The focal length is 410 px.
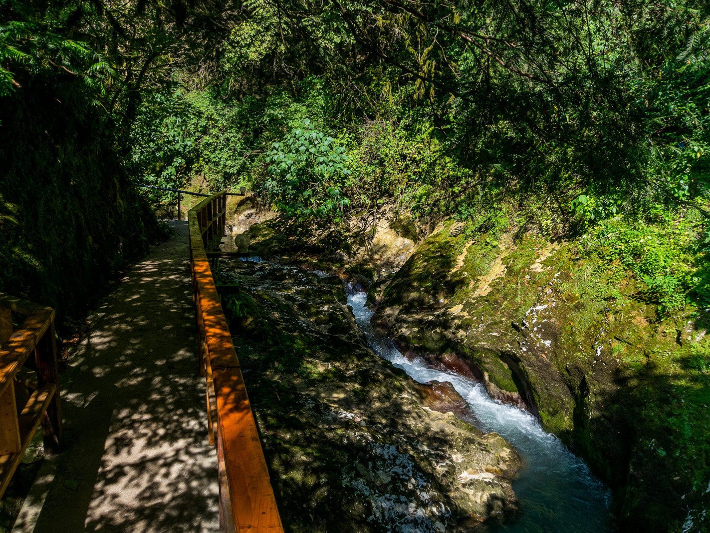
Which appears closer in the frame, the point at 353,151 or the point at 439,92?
the point at 439,92

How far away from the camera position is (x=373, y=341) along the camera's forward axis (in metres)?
8.98

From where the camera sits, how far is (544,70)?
4.08m

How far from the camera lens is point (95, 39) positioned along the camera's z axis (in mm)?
5400

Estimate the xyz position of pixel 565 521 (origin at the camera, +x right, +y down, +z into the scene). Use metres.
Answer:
(2.57, 3.12, 5.03)

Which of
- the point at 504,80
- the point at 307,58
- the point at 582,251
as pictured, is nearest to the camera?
the point at 504,80

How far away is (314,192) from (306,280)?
10.4ft

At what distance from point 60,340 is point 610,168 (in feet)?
18.8

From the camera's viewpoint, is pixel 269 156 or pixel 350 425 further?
pixel 269 156

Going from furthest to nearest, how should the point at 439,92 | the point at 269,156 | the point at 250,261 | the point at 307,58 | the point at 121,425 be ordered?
1. the point at 250,261
2. the point at 269,156
3. the point at 307,58
4. the point at 439,92
5. the point at 121,425

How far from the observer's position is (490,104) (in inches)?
170

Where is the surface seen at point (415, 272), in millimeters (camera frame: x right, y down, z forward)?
(1501, 159, 10170)

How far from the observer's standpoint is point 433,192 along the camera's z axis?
1204 cm

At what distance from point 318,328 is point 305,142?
17.2 feet

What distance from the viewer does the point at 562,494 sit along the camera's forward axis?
17.8ft

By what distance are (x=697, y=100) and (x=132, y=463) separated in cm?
995

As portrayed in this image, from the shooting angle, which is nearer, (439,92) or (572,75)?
(572,75)

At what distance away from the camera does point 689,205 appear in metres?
3.69

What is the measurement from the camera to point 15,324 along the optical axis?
3.86m

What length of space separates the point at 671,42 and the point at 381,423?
481 centimetres

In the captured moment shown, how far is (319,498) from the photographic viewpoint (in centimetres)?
370

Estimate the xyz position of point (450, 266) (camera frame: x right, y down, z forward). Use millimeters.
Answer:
(2252, -13, 9743)

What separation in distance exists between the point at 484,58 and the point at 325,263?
358 inches
